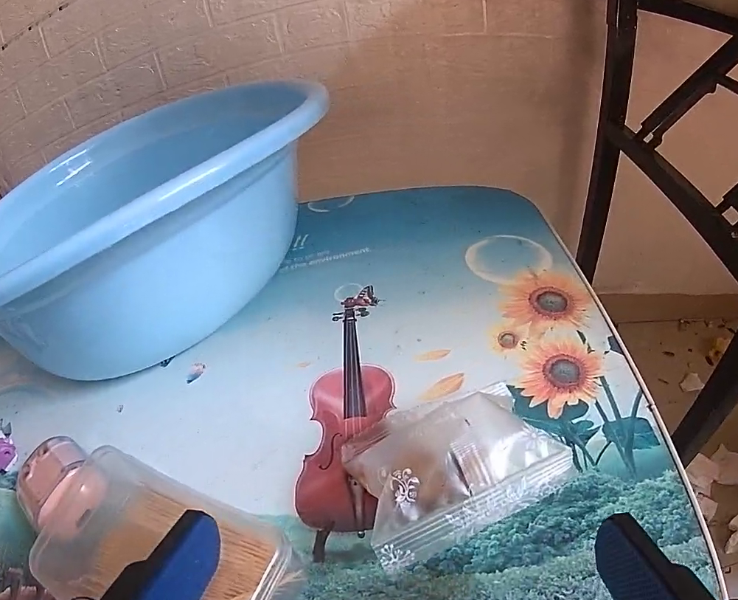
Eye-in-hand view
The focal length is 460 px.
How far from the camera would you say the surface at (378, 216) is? 304 mm
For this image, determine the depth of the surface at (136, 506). 142 mm
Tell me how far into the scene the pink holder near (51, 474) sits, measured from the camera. 140 mm
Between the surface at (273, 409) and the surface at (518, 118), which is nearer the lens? the surface at (273, 409)
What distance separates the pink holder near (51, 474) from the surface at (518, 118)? 737 mm
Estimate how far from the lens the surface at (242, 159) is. 158 mm
